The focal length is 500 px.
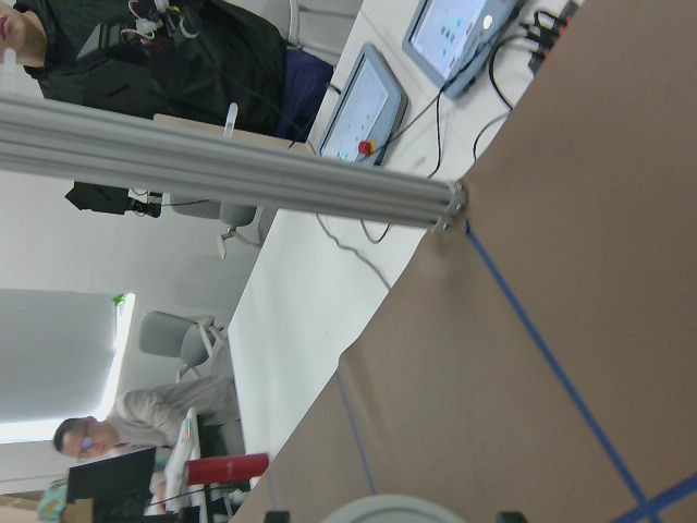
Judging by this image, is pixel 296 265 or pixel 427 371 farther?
pixel 296 265

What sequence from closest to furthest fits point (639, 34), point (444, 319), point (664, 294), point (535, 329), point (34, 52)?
point (664, 294), point (639, 34), point (535, 329), point (444, 319), point (34, 52)

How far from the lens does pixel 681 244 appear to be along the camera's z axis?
0.420 m

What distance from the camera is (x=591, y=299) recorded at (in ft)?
1.600

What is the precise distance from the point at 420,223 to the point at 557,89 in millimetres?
219

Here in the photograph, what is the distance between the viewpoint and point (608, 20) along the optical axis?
493 mm

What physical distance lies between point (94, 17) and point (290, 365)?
109.9 centimetres

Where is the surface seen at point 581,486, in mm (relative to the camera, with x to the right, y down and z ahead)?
(221, 217, 480)

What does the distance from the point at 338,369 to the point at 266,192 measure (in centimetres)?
46.5

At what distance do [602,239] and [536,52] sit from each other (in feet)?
0.970

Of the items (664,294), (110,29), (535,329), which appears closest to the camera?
(664,294)

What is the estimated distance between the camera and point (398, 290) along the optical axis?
0.767 metres

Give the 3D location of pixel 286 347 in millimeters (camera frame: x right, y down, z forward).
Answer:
(-172, 239, 1378)

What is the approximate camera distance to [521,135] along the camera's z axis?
58.0 centimetres

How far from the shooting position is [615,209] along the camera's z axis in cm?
47.4

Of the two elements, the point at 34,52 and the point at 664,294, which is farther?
the point at 34,52

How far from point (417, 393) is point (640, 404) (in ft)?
1.042

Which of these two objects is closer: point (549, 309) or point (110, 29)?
point (549, 309)

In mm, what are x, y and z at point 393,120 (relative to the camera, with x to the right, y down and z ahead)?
(83, -265, 956)

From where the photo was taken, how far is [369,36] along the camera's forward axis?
1.112 meters

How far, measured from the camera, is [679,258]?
0.421 m

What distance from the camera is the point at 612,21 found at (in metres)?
0.489

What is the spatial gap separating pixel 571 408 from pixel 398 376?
29.3 cm
